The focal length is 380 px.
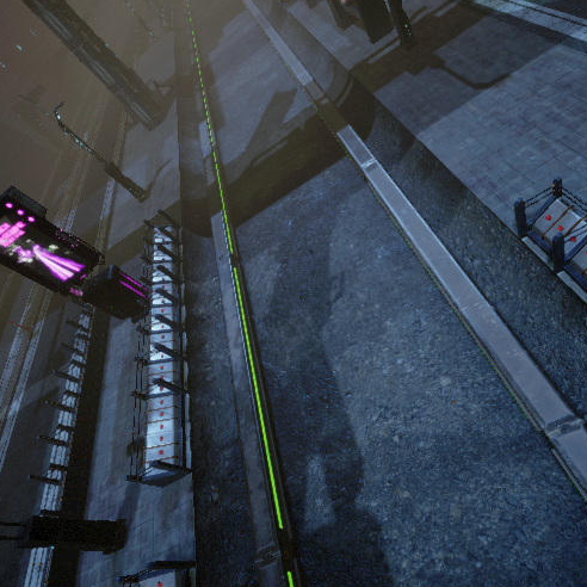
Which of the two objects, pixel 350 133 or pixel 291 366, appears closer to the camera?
pixel 291 366

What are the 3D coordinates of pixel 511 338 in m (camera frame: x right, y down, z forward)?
(4.75, 0.96, 8.20)

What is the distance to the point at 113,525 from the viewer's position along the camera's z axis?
10.4 m

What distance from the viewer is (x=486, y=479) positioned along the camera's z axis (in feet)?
25.8

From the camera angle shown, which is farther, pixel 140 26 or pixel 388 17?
pixel 140 26

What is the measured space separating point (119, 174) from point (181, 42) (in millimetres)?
27916

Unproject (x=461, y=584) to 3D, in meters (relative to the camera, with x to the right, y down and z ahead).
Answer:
(3.14, 5.40, 7.30)

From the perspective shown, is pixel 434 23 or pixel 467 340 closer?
pixel 467 340

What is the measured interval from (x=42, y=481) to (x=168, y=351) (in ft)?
17.3

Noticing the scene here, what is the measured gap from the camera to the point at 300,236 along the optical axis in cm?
1461

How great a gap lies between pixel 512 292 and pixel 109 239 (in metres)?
19.5

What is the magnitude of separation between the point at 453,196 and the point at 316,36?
15.6 metres

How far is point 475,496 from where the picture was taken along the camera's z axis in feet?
25.6

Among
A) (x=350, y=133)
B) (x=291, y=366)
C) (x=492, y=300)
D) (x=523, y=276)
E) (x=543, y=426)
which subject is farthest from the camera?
(x=350, y=133)

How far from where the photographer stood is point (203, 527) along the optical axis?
31.7 ft

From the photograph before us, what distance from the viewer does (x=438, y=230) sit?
447 inches

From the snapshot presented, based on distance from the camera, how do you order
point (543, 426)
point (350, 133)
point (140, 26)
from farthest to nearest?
point (140, 26)
point (350, 133)
point (543, 426)

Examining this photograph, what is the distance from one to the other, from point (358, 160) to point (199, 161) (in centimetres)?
1175

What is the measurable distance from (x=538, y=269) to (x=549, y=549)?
17.9 feet

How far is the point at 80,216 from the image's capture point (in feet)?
82.1

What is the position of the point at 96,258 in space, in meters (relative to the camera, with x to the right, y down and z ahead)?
(-6.65, -1.22, 13.11)

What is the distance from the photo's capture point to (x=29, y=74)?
3975 cm

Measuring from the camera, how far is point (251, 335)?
13.0 m
